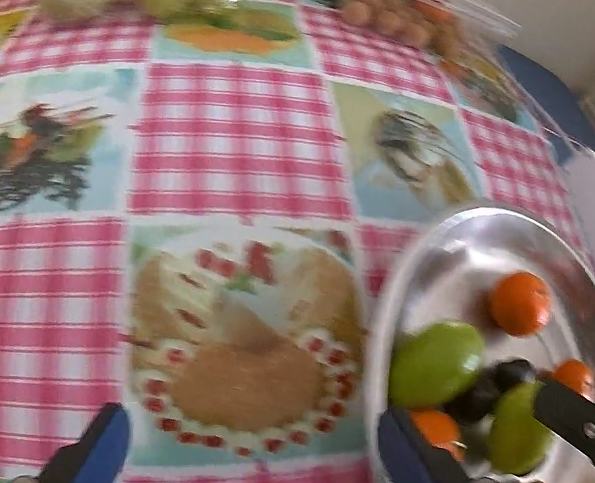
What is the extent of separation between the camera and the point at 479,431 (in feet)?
0.59

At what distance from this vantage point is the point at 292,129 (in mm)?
235

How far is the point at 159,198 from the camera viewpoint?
0.19 metres

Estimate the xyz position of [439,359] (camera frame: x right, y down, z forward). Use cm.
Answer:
(6.5, 5.1, 16.0)

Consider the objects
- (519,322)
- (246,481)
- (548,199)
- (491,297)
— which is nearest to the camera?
(246,481)

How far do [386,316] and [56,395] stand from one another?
0.490 ft

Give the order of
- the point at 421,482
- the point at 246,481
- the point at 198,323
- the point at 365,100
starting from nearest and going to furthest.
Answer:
the point at 421,482, the point at 246,481, the point at 198,323, the point at 365,100

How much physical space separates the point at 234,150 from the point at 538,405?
203mm

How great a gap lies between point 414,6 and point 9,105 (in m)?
0.37

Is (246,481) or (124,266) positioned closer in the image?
(246,481)

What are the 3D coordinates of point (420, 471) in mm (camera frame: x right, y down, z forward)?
(33, 56, 81)

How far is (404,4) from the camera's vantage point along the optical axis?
333mm

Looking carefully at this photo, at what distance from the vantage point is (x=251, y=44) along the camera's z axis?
10.42 inches

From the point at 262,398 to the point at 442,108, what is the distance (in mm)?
263

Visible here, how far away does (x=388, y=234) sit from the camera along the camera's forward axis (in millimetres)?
220

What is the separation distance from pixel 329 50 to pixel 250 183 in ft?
0.51

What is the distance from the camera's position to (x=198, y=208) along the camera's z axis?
7.60 inches

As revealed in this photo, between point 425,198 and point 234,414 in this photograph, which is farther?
point 425,198

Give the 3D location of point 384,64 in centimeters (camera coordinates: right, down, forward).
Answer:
(7.6, -15.1, 29.8)

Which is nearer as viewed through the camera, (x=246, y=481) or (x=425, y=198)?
(x=246, y=481)

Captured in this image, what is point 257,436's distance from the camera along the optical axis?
0.15m

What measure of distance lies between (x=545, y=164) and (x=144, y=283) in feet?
1.19

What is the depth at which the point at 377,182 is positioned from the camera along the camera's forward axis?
236mm
